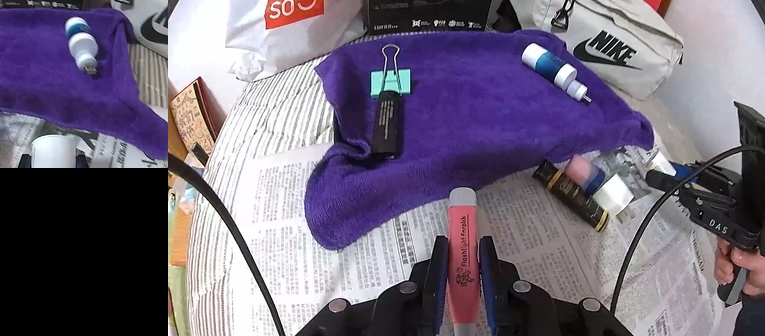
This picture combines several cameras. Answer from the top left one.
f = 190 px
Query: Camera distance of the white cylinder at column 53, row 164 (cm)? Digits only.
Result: 9.5
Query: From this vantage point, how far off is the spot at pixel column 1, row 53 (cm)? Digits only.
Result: 25.3
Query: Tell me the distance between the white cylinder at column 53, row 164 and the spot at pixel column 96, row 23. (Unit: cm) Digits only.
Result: 25.6
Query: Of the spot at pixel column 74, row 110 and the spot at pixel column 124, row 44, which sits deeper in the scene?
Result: spot at pixel column 124, row 44
